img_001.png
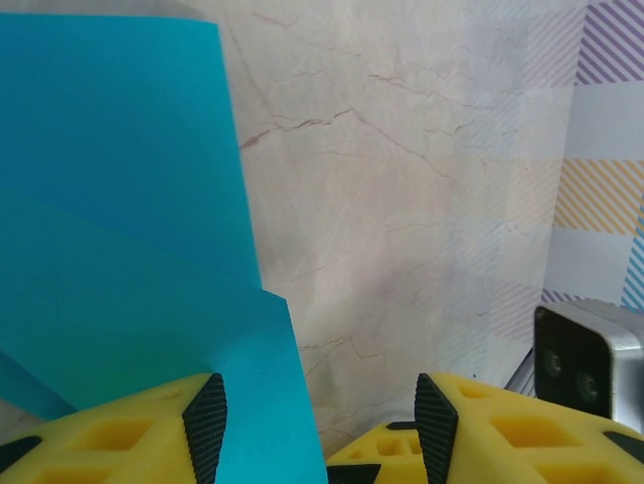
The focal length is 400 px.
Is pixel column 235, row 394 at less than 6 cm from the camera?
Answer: no
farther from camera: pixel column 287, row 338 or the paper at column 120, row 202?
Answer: pixel column 287, row 338
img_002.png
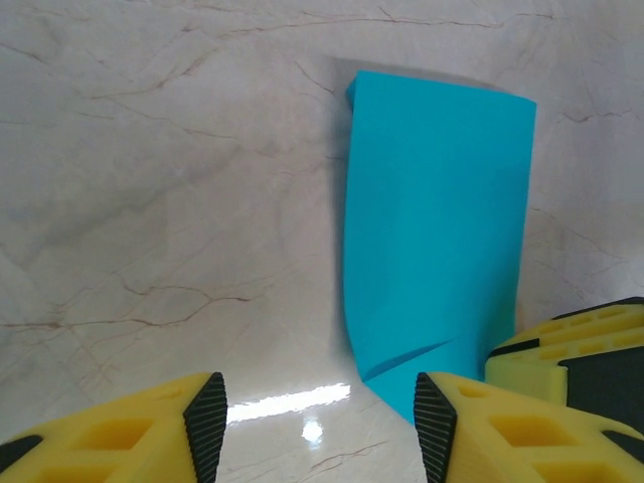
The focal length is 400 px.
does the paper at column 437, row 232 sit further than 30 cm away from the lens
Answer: no
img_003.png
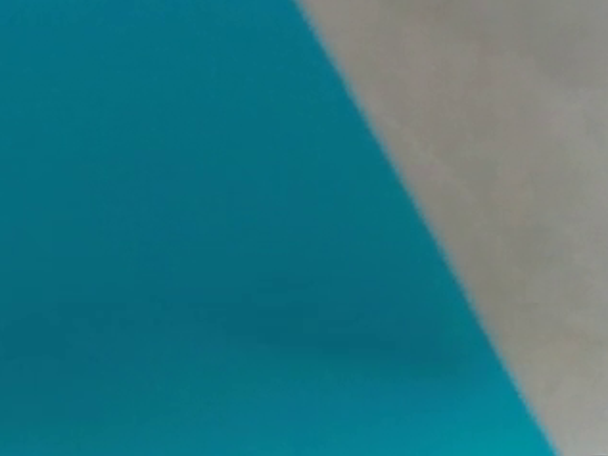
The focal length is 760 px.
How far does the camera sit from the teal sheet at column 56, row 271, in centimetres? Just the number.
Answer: 9.1
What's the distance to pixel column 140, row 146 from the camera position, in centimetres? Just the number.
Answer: 9.2
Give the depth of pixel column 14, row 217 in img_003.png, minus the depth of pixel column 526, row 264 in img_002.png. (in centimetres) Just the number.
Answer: -9.8
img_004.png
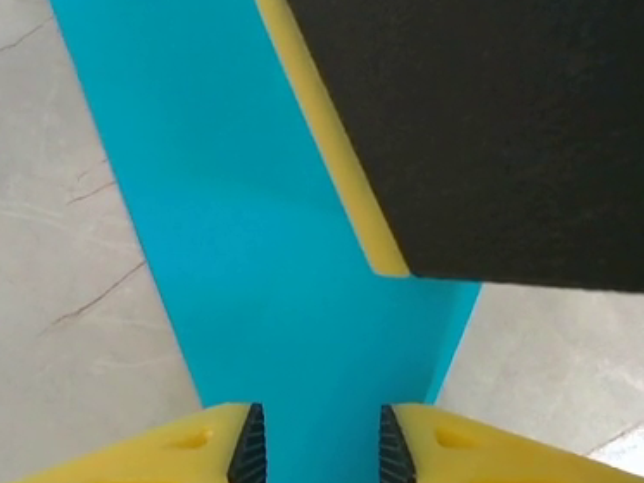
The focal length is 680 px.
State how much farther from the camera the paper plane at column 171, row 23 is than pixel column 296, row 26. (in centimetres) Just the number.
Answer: 5.9
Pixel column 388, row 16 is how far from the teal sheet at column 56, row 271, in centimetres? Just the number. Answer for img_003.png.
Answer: 5.4
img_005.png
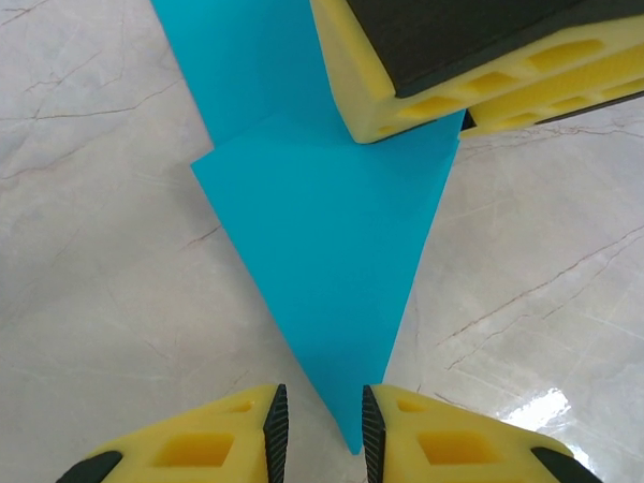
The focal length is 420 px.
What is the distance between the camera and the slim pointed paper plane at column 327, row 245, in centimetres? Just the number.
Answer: 12.7
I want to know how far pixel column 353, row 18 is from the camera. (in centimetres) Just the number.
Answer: 7.1
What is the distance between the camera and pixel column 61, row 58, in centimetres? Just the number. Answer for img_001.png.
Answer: 6.9
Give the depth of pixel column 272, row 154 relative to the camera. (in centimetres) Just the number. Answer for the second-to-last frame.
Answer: 12.4
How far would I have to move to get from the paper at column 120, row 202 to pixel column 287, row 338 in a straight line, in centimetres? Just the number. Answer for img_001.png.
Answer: 5.8
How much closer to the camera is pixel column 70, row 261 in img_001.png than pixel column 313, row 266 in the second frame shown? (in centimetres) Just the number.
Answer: 5.9
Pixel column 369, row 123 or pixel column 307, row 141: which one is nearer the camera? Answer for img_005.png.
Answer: pixel column 369, row 123
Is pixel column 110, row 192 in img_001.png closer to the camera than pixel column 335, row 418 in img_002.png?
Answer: yes
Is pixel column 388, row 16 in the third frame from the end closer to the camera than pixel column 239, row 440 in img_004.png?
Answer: no
